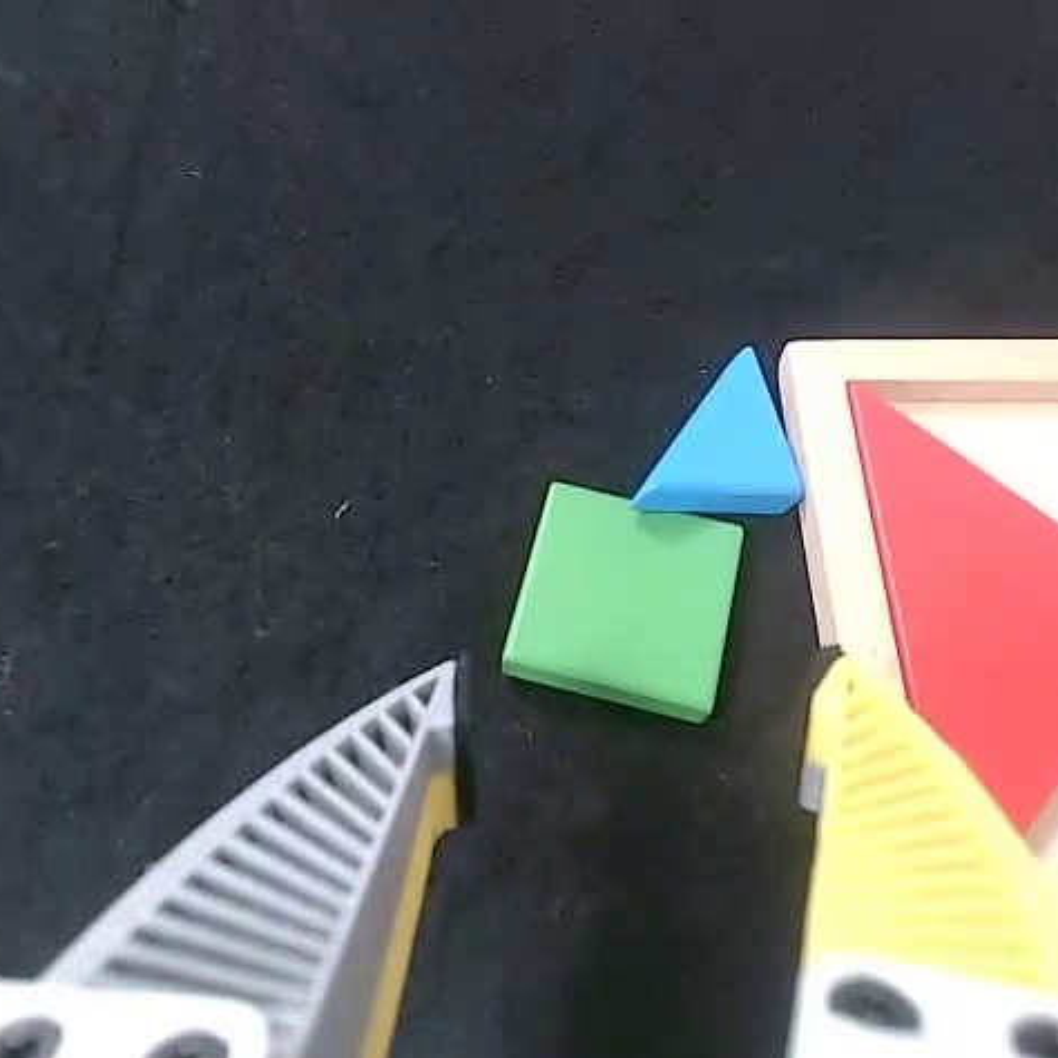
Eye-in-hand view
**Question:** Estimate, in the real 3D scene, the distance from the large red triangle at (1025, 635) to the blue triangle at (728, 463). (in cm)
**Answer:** 6 cm

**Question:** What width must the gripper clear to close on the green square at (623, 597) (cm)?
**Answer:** 3 cm

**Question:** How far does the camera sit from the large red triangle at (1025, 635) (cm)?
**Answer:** 17 cm

